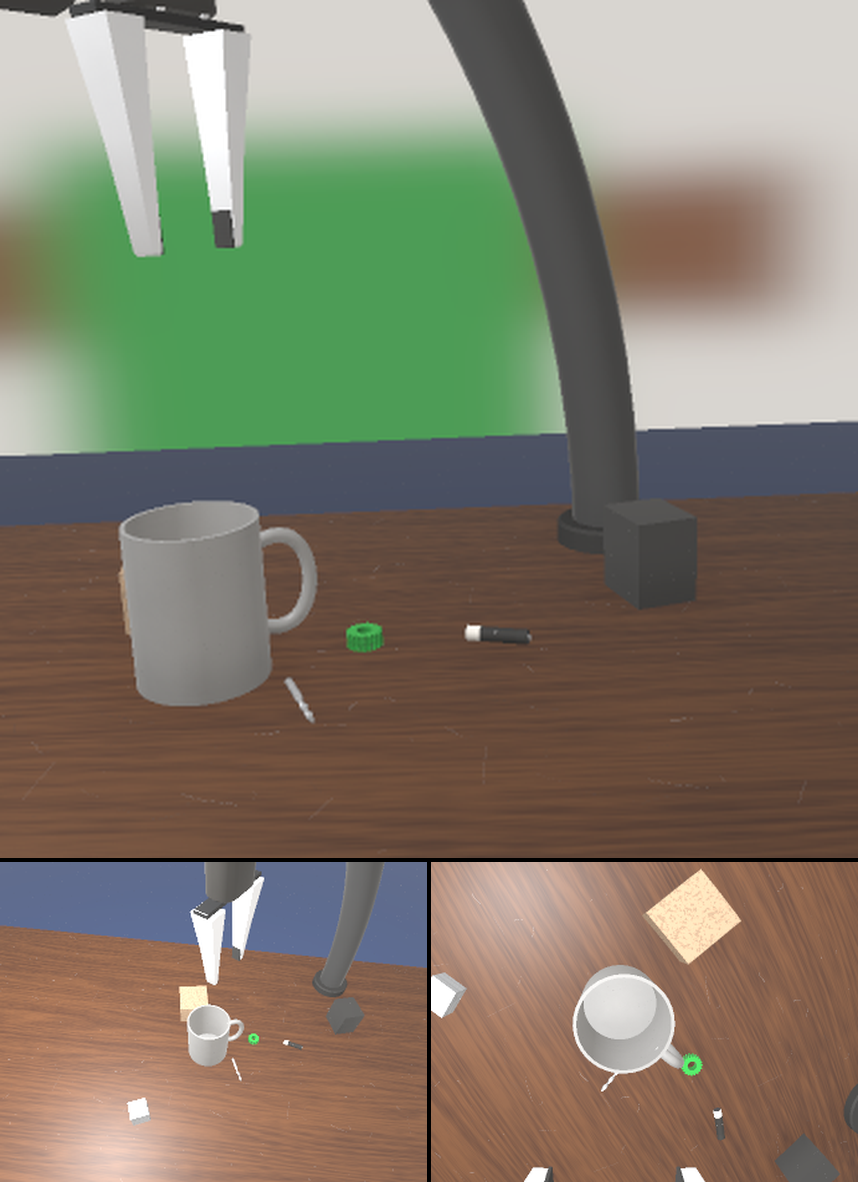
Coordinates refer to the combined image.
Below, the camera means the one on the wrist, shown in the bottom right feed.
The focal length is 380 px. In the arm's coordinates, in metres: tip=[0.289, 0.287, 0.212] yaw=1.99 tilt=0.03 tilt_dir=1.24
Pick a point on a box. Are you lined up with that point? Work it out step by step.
Box: at (692, 918)
Where the gripper would land: (609, 1033)
Error right in the image ≈ 0.082 m
Error up in the image ≈ 0.130 m
Image right, in the arm's axes = (cos(yaw), sin(yaw)) = (cos(1.99), sin(1.99)) = (-0.407, 0.913)
Image up, in the arm's axes = (-sin(yaw), cos(yaw)) = (-0.913, -0.407)
Move = error right × image right + error up × image up = 0.082 × (-0.407, 0.913) + 0.130 × (-0.913, -0.407) = (-0.152, 0.022) m
Goal = tip + move = (0.289, 0.287) + (-0.152, 0.022) = (0.137, 0.309) m
Distance to move = √((-0.152)² + 0.022²) = 0.154 m
Lined up (within 0.02 m)? 0.154 ≥ 0.02, so no
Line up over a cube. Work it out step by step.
Cube: at (442, 993)
Where the gripper would land: (609, 1033)
Error right in the image ≈ -0.186 m
Error up in the image ≈ 0.053 m
Image right, in the arm's axes = (cos(yaw), sin(yaw)) = (cos(1.99), sin(1.99)) = (-0.407, 0.913)
Image up, in the arm's axes = (-sin(yaw), cos(yaw)) = (-0.913, -0.407)
Move = error right × image right + error up × image up = -0.186 × (-0.407, 0.913) + 0.053 × (-0.913, -0.407) = (0.027, -0.191) m
Goal = tip + move = (0.289, 0.287) + (0.027, -0.191) = (0.316, 0.096) m
Distance to move = √(0.027² + (-0.191)²) = 0.193 m
Lined up to begin with (within 0.02 m)? 0.193 ≥ 0.02, so no
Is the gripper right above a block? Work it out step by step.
Block: at (806, 1167)
Where the gripper would land: (609, 1033)
Error right in the image ≈ 0.255 m
Error up in the image ≈ -0.170 m
Image right, in the arm's axes = (cos(yaw), sin(yaw)) = (cos(1.99), sin(1.99)) = (-0.407, 0.913)
Image up, in the arm's axes = (-sin(yaw), cos(yaw)) = (-0.913, -0.407)
Move = error right × image right + error up × image up = 0.255 × (-0.407, 0.913) + (-0.170) × (-0.913, -0.407) = (0.051, 0.302) m
Goal = tip + move = (0.289, 0.287) + (0.051, 0.302) = (0.340, 0.589) m
Distance to move = √(0.051² + 0.302²) = 0.306 m
Lined up (within 0.02 m)? 0.306 ≥ 0.02, so no
